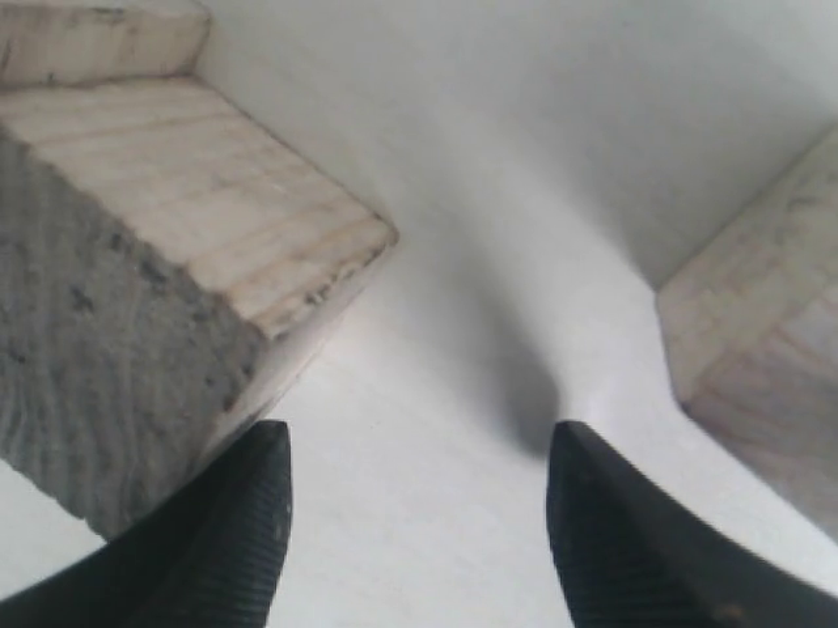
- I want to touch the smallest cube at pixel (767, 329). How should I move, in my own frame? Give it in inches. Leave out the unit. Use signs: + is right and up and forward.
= (1.6, 1.7, -1.4)
